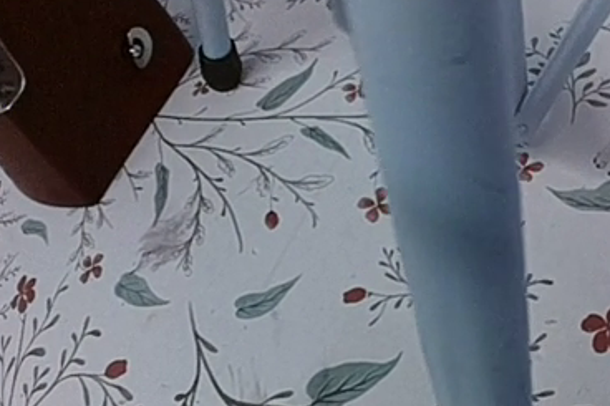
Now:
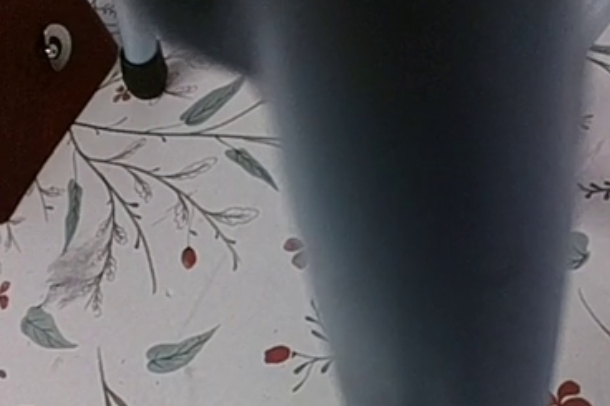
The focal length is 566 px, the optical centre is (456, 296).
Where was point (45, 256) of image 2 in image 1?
[136, 229]
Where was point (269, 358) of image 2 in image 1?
[347, 299]
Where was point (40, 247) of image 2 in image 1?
[131, 222]
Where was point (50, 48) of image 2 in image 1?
[134, 48]
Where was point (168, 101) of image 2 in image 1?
[244, 92]
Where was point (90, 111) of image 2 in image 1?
[171, 105]
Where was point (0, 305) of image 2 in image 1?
[94, 275]
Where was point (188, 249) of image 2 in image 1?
[270, 213]
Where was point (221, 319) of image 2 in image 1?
[303, 268]
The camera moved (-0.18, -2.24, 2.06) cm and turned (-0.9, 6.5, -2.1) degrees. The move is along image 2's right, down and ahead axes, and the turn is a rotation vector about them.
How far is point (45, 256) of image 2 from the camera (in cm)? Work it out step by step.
In image 1: (136, 229)
Lens distortion: too large to triangulate
Depth by eye ≈ 17.8 cm
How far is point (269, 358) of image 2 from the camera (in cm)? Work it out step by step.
In image 1: (347, 299)
Lens distortion: too large to triangulate
Depth by eye ≈ 16.2 cm
